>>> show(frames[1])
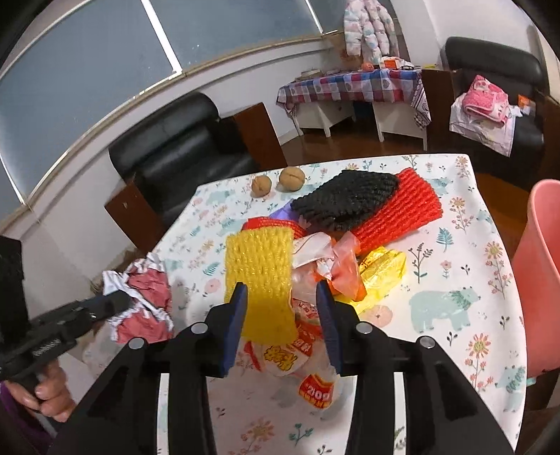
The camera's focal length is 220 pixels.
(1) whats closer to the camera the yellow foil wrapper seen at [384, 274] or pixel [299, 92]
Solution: The yellow foil wrapper seen at [384, 274]
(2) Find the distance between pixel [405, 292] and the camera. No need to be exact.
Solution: Roughly 16 cm
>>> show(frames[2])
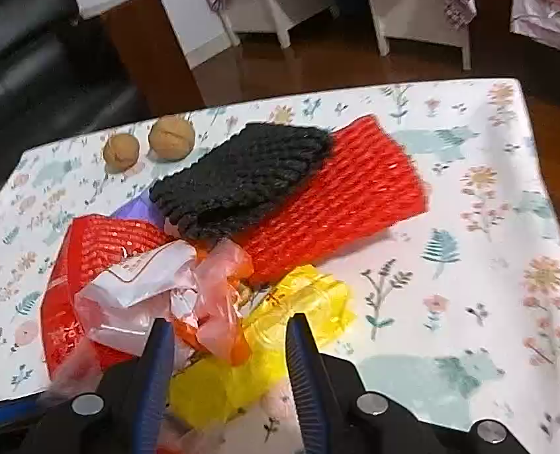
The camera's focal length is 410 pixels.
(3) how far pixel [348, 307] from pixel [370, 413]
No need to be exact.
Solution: Roughly 12 cm
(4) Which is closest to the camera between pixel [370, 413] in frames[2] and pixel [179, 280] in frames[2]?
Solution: Pixel [370, 413] in frames[2]
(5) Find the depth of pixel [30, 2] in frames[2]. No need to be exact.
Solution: Roughly 111 cm
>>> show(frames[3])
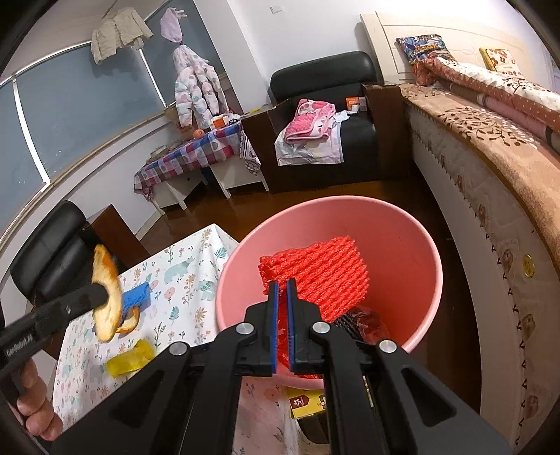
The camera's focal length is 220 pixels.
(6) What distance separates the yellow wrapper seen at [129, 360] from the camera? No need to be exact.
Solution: Roughly 20 cm
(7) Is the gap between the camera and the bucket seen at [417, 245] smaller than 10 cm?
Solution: No
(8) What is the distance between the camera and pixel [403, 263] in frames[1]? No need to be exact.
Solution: Roughly 16 cm
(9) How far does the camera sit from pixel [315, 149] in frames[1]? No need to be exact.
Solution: Roughly 168 cm
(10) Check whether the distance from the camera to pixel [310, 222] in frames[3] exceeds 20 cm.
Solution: Yes
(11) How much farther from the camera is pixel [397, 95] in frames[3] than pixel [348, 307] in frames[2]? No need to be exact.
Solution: 60 cm
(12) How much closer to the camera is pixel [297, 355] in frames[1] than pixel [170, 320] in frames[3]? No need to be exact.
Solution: 13 cm
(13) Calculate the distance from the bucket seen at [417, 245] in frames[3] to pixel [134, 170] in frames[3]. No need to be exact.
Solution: Roughly 229 cm
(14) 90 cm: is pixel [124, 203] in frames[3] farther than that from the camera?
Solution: Yes
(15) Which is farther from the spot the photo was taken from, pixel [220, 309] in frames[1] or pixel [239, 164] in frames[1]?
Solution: Pixel [239, 164] in frames[1]
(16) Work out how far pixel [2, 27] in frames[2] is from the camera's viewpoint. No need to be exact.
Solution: Roughly 106 cm
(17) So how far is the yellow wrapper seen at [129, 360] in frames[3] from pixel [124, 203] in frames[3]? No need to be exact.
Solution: Roughly 197 cm
